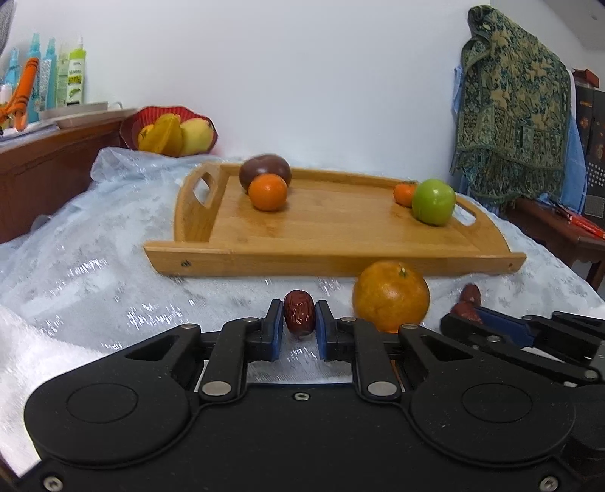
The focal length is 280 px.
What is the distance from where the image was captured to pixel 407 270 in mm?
179

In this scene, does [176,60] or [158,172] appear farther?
[176,60]

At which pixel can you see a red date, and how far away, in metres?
[299,312], 0.141 metres

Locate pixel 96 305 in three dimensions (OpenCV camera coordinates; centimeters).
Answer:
(-14.6, 4.8, 15.9)

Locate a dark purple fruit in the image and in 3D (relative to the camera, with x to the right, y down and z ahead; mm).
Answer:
[265,168], at (-43, -83, 329)

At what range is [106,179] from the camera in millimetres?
372

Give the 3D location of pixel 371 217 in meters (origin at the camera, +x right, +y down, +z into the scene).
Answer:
(0.085, -0.026, 0.336)

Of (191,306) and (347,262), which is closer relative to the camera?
(191,306)

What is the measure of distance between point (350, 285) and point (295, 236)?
7.6cm

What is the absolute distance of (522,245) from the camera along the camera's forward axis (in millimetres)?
368

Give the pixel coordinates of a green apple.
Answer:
(433, 203)

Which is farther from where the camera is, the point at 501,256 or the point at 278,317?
the point at 501,256

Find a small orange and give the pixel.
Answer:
[402, 194]

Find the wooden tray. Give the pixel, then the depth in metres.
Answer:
(340, 227), 0.297 metres

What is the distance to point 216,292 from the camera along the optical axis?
19.3cm

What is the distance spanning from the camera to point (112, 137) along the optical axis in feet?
1.52

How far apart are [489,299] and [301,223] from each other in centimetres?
20.9

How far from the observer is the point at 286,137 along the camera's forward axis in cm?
72.6

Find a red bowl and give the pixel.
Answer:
[131,130]

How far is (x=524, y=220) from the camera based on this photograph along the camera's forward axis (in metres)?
0.64

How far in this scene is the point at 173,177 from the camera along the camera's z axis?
399 millimetres

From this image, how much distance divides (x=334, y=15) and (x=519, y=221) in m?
0.79

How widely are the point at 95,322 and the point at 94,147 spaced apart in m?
0.43
